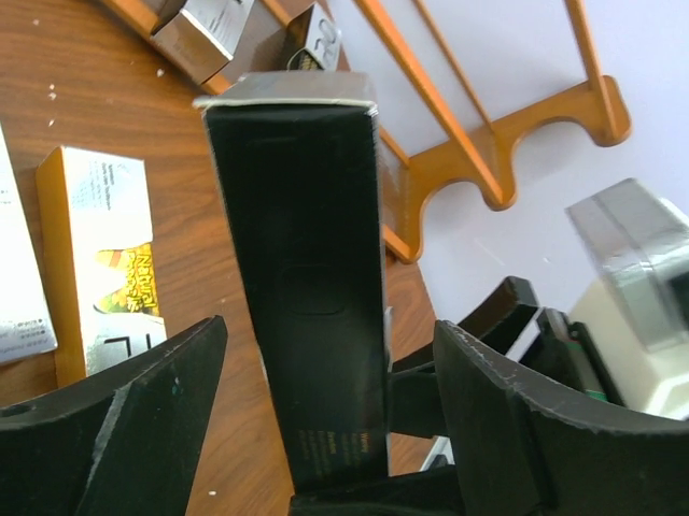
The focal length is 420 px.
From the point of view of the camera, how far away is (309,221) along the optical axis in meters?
0.106

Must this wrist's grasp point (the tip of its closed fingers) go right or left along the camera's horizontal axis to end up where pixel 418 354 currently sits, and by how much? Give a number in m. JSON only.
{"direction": "right", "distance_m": 0.040}

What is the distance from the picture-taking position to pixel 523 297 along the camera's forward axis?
173 millimetres

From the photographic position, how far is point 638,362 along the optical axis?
0.430ft

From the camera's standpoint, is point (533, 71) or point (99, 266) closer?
point (99, 266)

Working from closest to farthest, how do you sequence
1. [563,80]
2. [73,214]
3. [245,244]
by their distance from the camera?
[245,244] < [73,214] < [563,80]

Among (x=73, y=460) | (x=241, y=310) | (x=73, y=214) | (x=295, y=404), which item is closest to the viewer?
(x=73, y=460)

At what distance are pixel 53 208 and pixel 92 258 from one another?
0.039 metres

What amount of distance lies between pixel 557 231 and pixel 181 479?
23.51 inches

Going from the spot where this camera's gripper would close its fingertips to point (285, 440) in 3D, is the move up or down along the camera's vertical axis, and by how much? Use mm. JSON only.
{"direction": "down", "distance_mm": 42}

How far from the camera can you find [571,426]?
6.0 centimetres

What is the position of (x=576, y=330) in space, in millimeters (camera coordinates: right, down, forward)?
(90, 28, 166)

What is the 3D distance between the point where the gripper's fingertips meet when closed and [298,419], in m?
0.034

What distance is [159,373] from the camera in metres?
0.097

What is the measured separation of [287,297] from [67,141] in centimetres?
24.1

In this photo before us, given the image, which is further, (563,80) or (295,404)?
(563,80)

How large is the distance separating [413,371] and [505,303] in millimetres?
51

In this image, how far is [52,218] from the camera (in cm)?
23.3

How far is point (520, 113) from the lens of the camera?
564 mm

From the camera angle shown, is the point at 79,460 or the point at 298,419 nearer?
the point at 79,460

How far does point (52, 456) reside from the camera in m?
0.061

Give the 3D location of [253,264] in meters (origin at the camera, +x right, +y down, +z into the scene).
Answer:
(-0.027, 0.001, 0.115)

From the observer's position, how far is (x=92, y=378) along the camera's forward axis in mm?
91

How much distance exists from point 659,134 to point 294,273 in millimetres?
577

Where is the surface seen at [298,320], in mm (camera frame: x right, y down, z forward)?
(-16, 18, 124)

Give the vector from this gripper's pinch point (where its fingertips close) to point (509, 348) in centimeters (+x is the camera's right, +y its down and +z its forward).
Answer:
(7.7, 1.4, 3.5)

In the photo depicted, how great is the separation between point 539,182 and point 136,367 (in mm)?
600
